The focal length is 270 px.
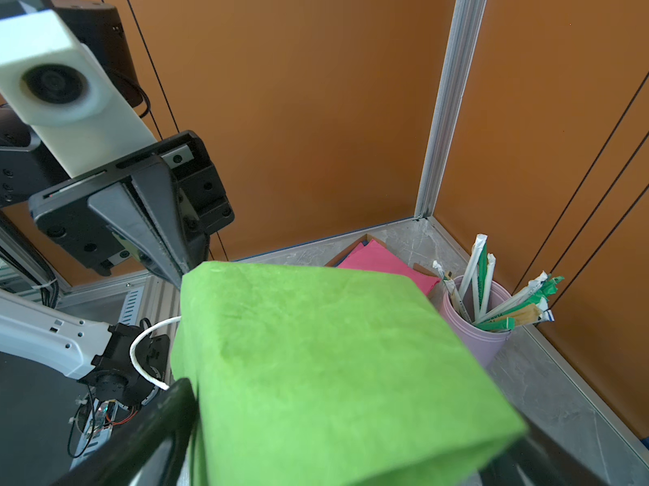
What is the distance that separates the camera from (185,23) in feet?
1.50

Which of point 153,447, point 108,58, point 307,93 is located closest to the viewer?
point 153,447

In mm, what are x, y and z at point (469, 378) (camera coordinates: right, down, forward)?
(39, 34, 74)

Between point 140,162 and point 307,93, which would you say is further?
point 307,93

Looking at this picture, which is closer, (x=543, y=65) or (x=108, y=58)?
(x=108, y=58)

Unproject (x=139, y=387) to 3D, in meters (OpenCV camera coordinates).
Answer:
(-0.315, 0.231, 0.477)

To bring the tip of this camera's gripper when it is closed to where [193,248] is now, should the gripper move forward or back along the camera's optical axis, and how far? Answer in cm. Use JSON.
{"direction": "forward", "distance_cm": 9.0}

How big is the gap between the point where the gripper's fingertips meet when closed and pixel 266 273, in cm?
4.3

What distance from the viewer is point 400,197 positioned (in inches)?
32.76

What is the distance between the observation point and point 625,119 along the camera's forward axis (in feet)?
1.22

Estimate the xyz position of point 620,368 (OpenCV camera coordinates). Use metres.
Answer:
(0.490, 0.194, 0.451)

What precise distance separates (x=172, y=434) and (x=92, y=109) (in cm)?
14.3

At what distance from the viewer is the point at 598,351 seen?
477 millimetres

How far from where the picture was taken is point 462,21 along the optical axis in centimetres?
55.5

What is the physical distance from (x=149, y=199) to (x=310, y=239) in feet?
2.23

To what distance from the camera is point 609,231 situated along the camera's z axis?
42.0cm

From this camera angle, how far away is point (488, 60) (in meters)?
0.55

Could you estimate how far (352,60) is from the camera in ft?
1.85

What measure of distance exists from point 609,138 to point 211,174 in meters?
0.55

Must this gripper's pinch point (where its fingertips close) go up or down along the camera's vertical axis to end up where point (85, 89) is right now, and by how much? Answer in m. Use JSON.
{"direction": "up", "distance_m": 0.115}

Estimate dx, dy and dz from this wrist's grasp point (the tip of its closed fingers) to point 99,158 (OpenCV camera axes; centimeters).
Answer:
(-13.8, -9.7, 7.2)

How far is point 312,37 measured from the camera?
1.706 feet

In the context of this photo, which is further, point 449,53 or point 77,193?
point 449,53

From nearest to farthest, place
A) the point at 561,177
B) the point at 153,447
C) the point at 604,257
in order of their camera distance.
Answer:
the point at 153,447
the point at 604,257
the point at 561,177

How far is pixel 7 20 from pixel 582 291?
0.71m

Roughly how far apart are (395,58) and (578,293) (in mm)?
562

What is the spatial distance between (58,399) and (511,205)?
960mm
